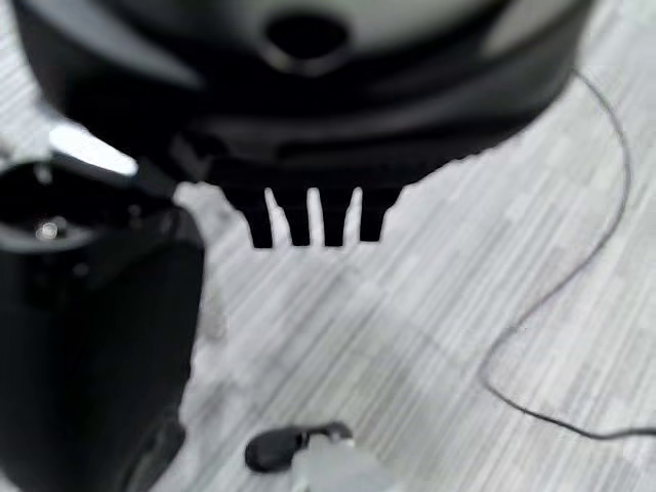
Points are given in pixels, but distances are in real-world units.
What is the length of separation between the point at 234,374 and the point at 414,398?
350 millimetres

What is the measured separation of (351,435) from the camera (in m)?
0.56

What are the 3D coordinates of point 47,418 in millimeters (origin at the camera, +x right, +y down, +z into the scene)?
(-75, 44, 82)

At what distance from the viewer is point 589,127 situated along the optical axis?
748 millimetres

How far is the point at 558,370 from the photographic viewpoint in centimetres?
60.7

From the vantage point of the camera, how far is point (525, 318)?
64.6cm

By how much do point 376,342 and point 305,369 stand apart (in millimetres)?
151

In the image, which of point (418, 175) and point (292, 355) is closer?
point (418, 175)

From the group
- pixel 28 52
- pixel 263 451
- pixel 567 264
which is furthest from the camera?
pixel 567 264

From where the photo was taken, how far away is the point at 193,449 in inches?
21.50

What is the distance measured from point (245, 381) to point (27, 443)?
1.747 ft

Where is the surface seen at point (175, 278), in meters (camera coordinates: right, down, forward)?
(-0.037, 0.005, 0.076)

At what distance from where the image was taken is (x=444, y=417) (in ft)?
1.95

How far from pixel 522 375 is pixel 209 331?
616 mm

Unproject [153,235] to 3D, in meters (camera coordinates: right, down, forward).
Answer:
(-0.036, -0.004, 0.064)

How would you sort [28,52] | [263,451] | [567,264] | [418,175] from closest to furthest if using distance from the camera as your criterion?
[28,52] < [418,175] < [263,451] < [567,264]

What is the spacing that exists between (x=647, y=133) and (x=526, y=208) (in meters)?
0.36

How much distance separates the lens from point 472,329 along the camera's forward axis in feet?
2.11

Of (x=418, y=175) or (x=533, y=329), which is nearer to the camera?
(x=418, y=175)

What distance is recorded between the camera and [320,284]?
0.65 m

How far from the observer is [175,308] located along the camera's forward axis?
7.9 centimetres

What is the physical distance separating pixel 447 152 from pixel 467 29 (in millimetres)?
21

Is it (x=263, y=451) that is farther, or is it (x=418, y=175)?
(x=263, y=451)
